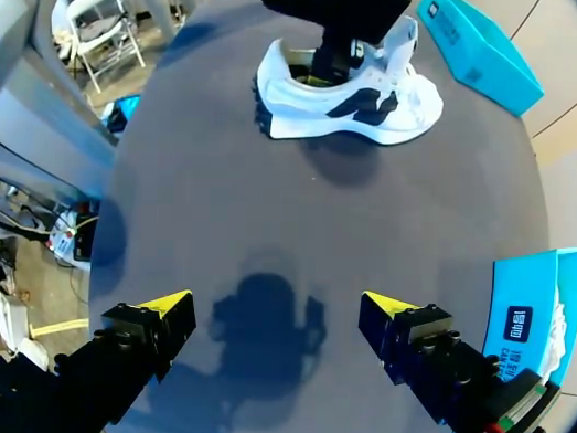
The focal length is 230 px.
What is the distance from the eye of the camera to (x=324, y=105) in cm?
23.9

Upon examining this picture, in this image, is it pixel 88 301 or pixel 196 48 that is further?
pixel 196 48

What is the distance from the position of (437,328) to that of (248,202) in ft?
0.805

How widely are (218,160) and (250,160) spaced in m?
0.043

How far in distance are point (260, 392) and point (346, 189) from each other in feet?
0.930

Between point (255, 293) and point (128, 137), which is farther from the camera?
point (128, 137)

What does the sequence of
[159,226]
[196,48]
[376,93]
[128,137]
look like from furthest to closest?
[196,48]
[128,137]
[159,226]
[376,93]

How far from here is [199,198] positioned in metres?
0.277

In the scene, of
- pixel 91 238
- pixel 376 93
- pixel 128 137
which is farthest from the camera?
pixel 91 238

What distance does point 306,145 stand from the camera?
301mm

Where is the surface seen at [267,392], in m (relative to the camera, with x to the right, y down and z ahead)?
(-0.023, 0.221, 0.229)

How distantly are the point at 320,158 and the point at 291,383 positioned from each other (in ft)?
0.960

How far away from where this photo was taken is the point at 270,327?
0.817ft

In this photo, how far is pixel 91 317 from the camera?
0.746 feet

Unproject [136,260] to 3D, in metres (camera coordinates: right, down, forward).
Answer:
(-0.199, 0.059, 0.254)

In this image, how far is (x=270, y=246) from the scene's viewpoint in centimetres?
27.0

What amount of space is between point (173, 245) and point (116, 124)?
0.915 meters

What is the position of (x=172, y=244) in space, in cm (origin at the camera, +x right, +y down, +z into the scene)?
(-14.4, 3.6, 26.2)

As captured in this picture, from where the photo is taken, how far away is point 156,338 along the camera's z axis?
62mm

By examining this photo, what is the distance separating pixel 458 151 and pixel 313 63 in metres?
0.294

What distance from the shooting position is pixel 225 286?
25.6cm

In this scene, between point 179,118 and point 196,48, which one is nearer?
point 179,118

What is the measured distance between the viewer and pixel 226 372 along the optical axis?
0.762ft
